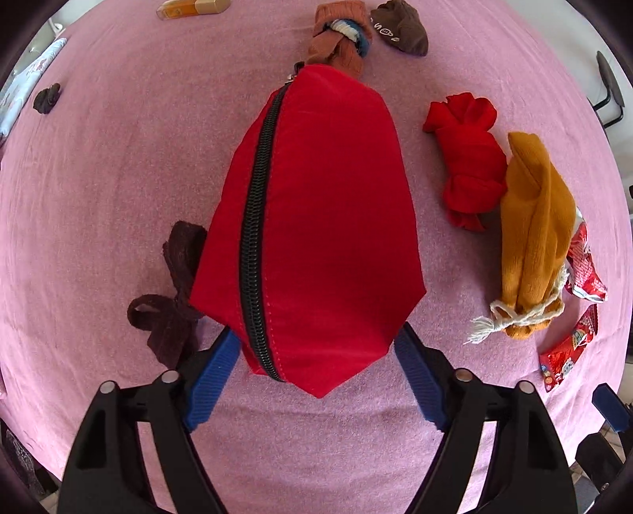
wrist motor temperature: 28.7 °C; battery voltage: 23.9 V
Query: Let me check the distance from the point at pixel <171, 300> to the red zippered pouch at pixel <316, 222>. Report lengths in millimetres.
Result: 107
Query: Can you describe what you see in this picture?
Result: Two black gripper fingers with blue pads are around the near end of a red zippered pouch on a pink cloth surface, with tied fabric bundles and shiny red wrapped packets nearby.
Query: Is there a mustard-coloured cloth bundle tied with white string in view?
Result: Yes, a mustard-coloured bundle tied with white string is on the right.
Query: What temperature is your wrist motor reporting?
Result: My wrist motor is reporting 28.7 °C.
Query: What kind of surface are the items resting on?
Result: A pink cloth-covered surface
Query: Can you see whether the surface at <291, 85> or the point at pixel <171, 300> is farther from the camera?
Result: point at pixel <171, 300>
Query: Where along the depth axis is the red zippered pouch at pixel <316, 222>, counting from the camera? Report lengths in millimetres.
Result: 85
